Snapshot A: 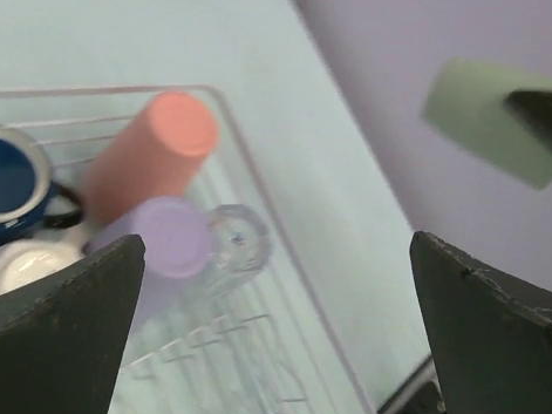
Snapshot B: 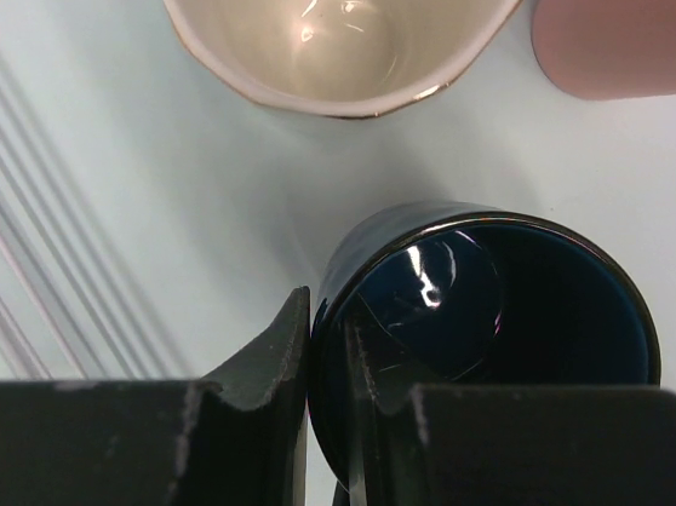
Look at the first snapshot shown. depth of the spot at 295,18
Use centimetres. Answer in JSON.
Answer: {"answer_cm": 86}
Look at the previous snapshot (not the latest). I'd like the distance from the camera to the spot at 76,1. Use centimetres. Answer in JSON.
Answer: {"answer_cm": 54}
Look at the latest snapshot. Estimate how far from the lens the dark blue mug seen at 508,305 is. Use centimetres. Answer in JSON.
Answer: {"answer_cm": 18}
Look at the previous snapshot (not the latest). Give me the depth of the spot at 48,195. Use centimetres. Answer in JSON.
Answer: {"answer_cm": 32}
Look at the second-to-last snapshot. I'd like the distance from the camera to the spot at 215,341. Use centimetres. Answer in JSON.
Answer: {"answer_cm": 47}
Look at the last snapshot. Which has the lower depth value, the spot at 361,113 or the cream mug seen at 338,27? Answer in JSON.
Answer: {"answer": "spot at 361,113"}
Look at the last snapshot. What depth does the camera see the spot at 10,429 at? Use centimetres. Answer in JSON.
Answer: {"answer_cm": 3}
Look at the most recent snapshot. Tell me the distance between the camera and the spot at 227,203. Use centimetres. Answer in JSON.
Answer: {"answer_cm": 21}
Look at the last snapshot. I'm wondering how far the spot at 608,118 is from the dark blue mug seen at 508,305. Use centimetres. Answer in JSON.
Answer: {"answer_cm": 9}
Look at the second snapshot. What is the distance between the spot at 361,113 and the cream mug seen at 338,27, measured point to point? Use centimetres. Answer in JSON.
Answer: {"answer_cm": 12}
